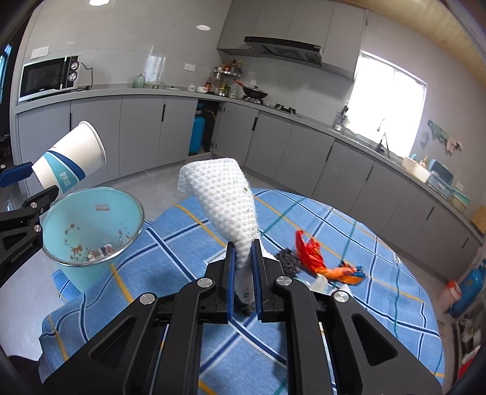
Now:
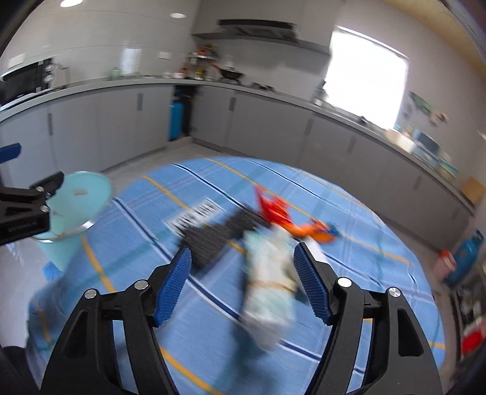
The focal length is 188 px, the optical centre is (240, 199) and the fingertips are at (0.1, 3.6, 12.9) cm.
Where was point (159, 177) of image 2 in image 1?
[194, 208]
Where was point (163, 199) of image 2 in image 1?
[200, 233]
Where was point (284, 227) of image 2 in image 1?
[319, 270]
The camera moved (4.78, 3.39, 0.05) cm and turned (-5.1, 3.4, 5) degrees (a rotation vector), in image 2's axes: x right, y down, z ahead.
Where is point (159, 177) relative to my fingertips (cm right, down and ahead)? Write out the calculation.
Match in image 1: (194, 208)
Lens distortion: too large to triangulate
Depth by eye ≈ 32.8 cm
Right of the camera ≈ -15.1 cm
Down from the camera ≈ -4.0 cm
Offset = (right, down, depth) - fingertips = (-15.1, -4.0, 32.8) - (0.1, 3.6, 12.9) = (-15.2, -7.6, 19.9) cm
Between the fingers? no
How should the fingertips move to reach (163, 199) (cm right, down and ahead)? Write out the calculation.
Match in image 1: (200, 233)
Lens distortion: too large to triangulate
Depth by eye ≈ 28.2 cm
Right of the camera ≈ -12.3 cm
Down from the camera ≈ 0.0 cm
Offset = (right, down, depth) - fingertips = (-12.3, 0.0, 28.2) - (0.1, 3.6, 12.9) = (-12.4, -3.6, 15.3) cm
Between the fingers? no
